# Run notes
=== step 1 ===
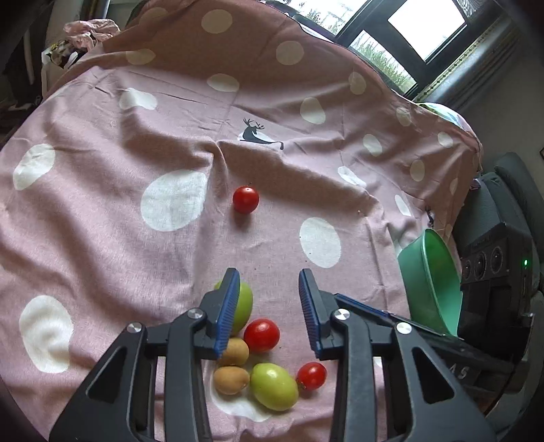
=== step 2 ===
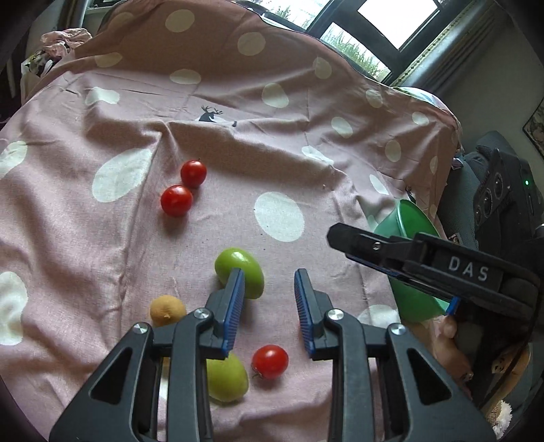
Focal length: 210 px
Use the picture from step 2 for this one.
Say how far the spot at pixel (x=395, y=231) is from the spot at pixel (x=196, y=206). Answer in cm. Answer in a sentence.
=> A straight line from the spot at pixel (x=395, y=231) to the spot at pixel (x=196, y=206) would be 23.3 cm long.
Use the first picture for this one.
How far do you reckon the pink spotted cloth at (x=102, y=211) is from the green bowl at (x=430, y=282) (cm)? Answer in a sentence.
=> The distance separating the pink spotted cloth at (x=102, y=211) and the green bowl at (x=430, y=282) is roughly 36.9 cm.
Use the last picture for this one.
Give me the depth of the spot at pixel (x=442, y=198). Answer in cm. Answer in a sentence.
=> Judging by eye, the spot at pixel (x=442, y=198) is 62.3 cm from the camera.
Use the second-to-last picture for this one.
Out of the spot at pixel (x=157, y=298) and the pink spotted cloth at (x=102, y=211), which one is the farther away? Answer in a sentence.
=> For the spot at pixel (x=157, y=298) versus the pink spotted cloth at (x=102, y=211), the deeper object is the pink spotted cloth at (x=102, y=211).
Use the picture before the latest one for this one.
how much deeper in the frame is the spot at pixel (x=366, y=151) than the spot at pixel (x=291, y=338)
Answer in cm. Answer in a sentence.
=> Depth-wise, the spot at pixel (x=366, y=151) exceeds the spot at pixel (x=291, y=338) by 27.9 cm.
